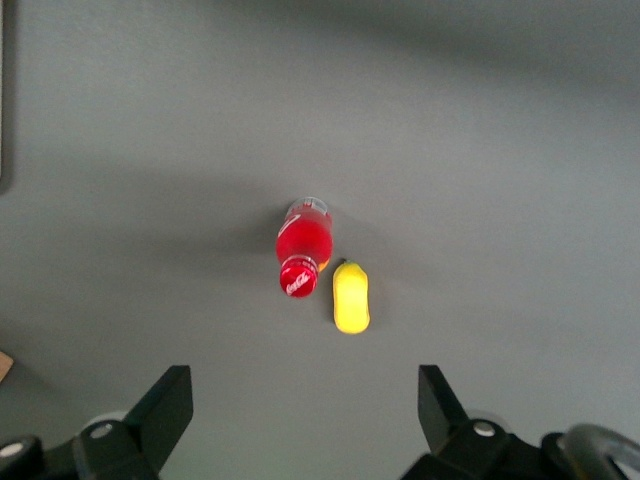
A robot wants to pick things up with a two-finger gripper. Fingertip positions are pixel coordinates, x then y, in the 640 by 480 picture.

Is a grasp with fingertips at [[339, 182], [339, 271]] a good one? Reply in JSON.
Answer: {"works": false, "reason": "misses"}

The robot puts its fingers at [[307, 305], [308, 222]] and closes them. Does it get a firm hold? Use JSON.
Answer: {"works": true}

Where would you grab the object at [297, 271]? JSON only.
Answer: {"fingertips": [[269, 261], [331, 268]]}

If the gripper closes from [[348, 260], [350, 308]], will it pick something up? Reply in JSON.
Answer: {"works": false, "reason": "finger_hits_object"}

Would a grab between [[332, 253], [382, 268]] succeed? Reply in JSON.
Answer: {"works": false, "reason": "slips"}

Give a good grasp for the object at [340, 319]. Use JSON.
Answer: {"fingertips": [[324, 293], [374, 292]]}

